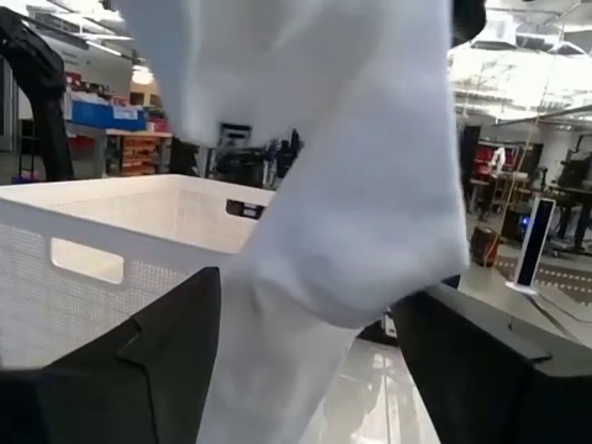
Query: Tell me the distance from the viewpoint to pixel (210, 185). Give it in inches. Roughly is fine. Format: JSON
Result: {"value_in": 27}
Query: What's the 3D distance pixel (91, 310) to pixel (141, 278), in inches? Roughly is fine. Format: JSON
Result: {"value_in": 3}
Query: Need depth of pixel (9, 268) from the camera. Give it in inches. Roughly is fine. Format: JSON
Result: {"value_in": 15}
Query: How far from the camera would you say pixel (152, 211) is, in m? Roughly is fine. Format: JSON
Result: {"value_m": 0.63}
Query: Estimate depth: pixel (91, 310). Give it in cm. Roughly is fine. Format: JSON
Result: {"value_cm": 36}
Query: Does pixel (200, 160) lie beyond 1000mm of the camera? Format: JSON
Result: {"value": false}
